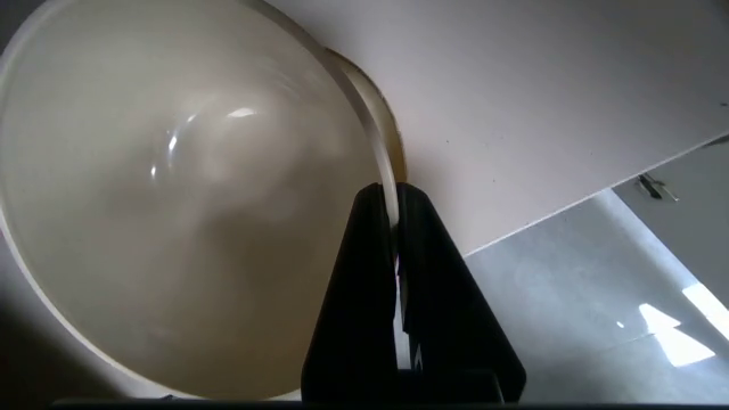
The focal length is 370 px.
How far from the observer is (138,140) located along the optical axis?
0.168 m

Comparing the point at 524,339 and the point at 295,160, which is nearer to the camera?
the point at 295,160

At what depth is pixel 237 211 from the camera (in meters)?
0.180

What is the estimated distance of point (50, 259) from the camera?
0.501 ft

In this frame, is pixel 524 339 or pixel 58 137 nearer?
pixel 58 137

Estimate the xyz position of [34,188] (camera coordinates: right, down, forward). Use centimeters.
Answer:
(-13.5, -0.6, 15.0)

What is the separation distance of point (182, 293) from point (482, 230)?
145 mm

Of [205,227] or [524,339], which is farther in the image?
[524,339]

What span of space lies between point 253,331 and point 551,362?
550mm

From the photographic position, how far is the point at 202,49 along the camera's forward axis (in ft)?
0.479

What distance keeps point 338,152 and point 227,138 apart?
0.188 ft

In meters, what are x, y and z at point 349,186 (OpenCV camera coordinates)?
(-0.006, -0.008, 0.156)

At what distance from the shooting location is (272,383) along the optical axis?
147 millimetres

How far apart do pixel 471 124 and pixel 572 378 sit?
54.5cm

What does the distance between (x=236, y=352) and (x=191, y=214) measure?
0.068 m

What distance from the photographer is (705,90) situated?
153 millimetres

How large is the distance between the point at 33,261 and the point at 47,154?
4.4cm

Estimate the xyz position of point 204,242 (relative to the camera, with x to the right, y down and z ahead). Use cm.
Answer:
(-7.7, 1.8, 17.9)

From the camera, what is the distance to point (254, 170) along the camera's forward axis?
6.93 inches

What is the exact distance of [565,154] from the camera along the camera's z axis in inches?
6.72

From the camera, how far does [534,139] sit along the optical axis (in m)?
0.175
